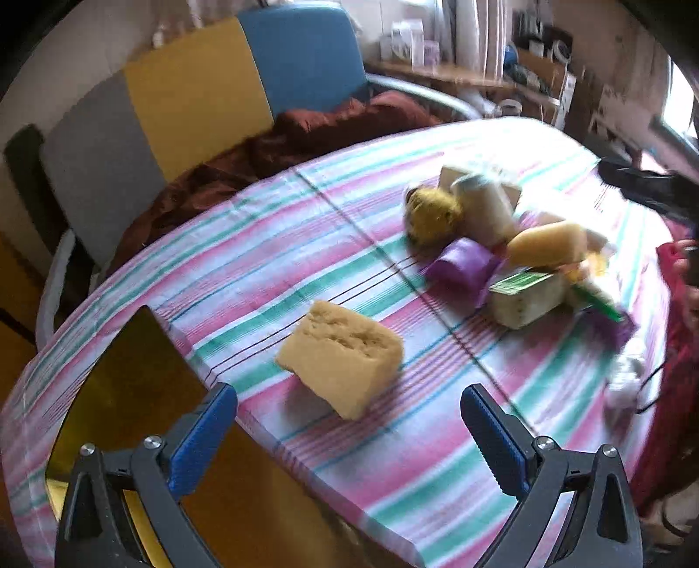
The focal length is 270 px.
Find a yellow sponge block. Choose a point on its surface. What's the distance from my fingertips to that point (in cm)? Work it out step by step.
Where the fingertips would meet: pixel (347, 375), depth ≈ 13.1 cm
Yellow sponge block: pixel (342, 363), depth ≈ 15.7 cm
Forward = object depth - fingertip depth = 15.7 - 13.1 = 2.6 cm
Right of the fingertips ≈ -0.3 cm
Down from the fingertips ≈ -0.1 cm
Total distance = sqrt(forward^2 + right^2 + down^2) = sqrt(2.6^2 + (-0.3)^2 + (-0.1)^2) = 2.6 cm
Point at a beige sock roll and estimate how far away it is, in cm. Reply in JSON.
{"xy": [482, 205], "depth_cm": 21.3}
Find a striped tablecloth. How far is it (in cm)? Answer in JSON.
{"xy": [306, 227], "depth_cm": 27.0}
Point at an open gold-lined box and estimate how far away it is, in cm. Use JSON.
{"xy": [130, 393], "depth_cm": 18.8}
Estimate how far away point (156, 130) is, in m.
0.487
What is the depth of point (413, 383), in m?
0.178
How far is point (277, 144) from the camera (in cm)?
55.2
